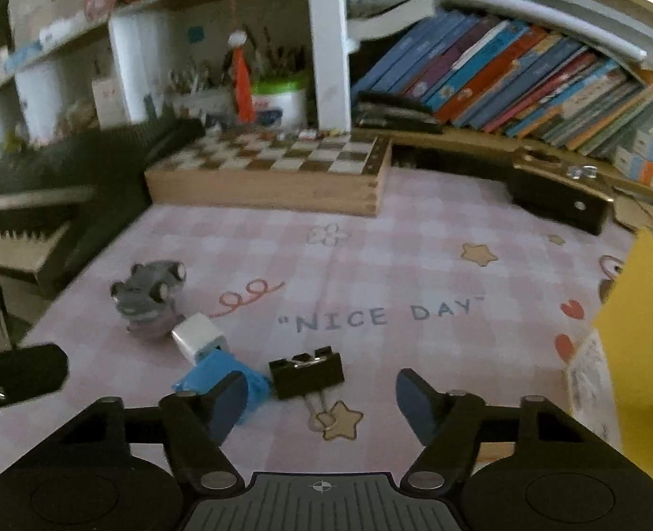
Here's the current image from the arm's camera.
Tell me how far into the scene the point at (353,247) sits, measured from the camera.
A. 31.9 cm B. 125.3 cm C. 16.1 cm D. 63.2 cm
A

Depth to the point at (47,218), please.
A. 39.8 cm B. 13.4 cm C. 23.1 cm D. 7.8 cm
A

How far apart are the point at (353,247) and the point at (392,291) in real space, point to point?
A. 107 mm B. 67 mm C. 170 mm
B

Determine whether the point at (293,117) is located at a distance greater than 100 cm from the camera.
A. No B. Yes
A

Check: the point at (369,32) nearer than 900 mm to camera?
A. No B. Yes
B

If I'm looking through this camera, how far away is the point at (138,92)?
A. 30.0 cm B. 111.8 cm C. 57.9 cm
C

